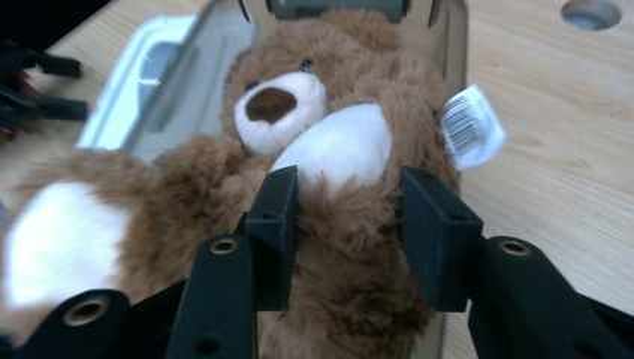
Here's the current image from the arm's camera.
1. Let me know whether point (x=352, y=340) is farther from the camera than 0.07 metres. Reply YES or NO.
YES
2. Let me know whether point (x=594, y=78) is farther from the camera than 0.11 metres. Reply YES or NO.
YES
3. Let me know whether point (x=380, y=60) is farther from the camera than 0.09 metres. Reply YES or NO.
YES
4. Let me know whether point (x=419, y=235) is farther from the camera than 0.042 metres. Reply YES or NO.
YES
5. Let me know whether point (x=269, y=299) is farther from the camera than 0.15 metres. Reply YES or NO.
NO
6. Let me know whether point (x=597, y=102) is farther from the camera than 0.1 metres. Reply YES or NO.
YES
